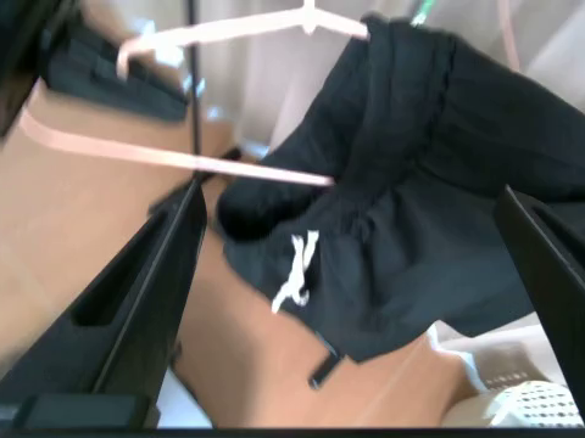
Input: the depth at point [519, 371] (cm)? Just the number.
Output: 108
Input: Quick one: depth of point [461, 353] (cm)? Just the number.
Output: 129
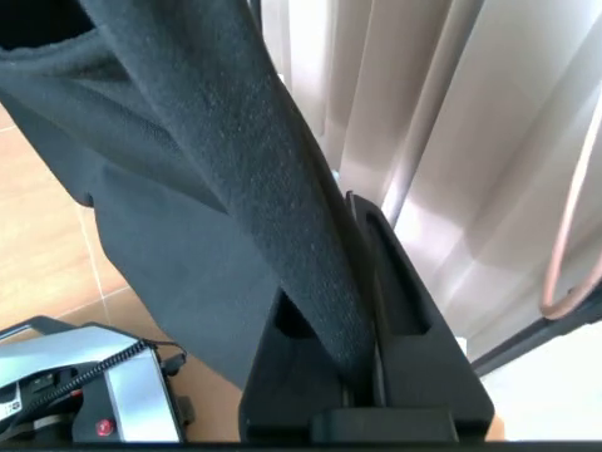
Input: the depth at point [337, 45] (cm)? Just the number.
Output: 96
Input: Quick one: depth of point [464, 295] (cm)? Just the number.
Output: 92
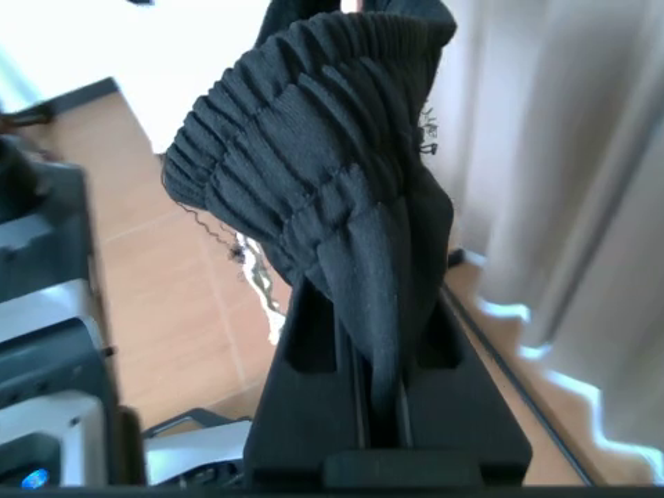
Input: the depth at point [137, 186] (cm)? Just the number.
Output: 189
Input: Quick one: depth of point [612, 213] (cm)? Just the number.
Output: 77
